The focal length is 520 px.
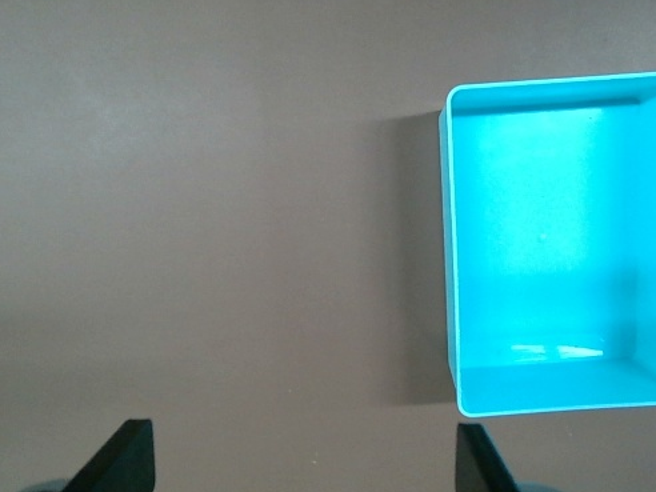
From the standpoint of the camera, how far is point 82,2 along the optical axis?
0.563 meters

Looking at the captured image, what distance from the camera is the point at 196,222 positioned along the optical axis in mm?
593

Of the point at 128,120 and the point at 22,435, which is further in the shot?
the point at 22,435

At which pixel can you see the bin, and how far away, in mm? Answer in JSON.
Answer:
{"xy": [448, 244], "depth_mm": 545}

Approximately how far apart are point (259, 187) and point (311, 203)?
61 millimetres

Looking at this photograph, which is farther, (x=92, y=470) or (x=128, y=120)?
(x=128, y=120)

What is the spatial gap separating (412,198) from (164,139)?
0.935 ft

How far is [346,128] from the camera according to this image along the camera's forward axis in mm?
571

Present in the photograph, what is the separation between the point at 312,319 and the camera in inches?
23.80

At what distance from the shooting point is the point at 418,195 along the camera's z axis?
578 millimetres

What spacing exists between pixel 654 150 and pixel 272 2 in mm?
439

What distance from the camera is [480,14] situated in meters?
0.546

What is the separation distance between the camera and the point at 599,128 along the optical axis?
1.831ft

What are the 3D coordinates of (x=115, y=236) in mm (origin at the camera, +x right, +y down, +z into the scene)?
(-244, -11, 600)

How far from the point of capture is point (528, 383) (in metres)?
0.556

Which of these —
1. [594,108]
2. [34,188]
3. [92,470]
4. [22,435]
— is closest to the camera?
[92,470]

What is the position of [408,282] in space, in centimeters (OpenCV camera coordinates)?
(9.3, 4.1, 59.3)

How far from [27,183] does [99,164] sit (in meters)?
0.088
